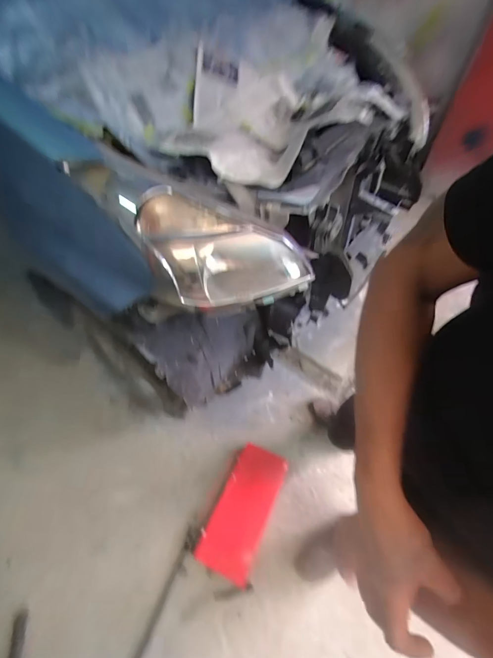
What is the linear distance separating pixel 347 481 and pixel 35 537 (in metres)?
1.123

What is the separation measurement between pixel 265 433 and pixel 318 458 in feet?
0.761

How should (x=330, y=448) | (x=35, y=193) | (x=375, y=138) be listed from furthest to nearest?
(x=330, y=448) > (x=375, y=138) > (x=35, y=193)

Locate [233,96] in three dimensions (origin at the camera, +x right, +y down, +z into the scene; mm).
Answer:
(-35, -634, 871)

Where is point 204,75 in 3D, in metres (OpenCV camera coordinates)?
(-0.107, -0.651, 0.818)

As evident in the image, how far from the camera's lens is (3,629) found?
3.092ft

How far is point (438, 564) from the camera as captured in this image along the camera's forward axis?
297mm

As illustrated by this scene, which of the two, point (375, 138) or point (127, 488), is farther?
point (127, 488)

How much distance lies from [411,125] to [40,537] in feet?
6.211

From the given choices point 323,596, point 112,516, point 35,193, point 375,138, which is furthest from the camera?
point 112,516

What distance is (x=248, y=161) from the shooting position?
755 millimetres

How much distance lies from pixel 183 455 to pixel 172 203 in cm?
96.7

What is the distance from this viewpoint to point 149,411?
1.353 meters

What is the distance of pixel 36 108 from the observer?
598 millimetres

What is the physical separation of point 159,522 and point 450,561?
0.991 m

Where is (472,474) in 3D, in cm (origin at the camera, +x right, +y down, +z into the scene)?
(28.6, 18.4, 40.2)

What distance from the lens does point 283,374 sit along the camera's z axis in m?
1.445

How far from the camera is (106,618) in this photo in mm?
979

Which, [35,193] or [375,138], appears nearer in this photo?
[35,193]

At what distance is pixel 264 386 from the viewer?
1412 mm

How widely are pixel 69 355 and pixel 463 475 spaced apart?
162.1cm

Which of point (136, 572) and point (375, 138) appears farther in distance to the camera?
point (136, 572)

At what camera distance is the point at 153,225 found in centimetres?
60.1
